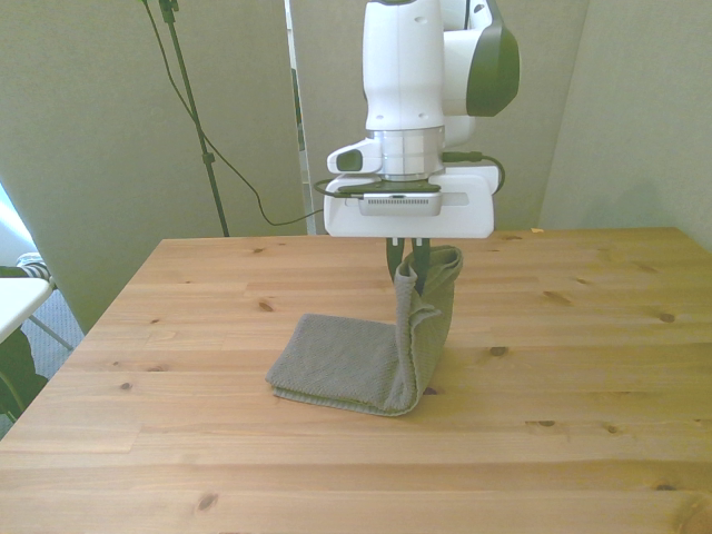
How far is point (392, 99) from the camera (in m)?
0.435
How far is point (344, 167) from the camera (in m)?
0.481
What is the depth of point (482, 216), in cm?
48.0
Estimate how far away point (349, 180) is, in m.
0.491
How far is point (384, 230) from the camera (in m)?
0.514
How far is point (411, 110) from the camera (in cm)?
43.7
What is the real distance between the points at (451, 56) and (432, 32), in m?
0.076
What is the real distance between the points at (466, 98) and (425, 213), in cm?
14.2
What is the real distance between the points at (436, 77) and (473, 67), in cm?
7.4
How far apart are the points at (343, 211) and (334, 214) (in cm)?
1.2
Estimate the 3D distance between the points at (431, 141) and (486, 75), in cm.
10.7
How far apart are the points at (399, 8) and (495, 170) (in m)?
0.190
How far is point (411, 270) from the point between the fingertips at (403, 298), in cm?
4.7
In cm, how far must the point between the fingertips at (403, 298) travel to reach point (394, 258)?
6.2
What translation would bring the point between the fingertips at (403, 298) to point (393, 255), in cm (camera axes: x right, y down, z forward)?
-1.6, -5.6, -3.2
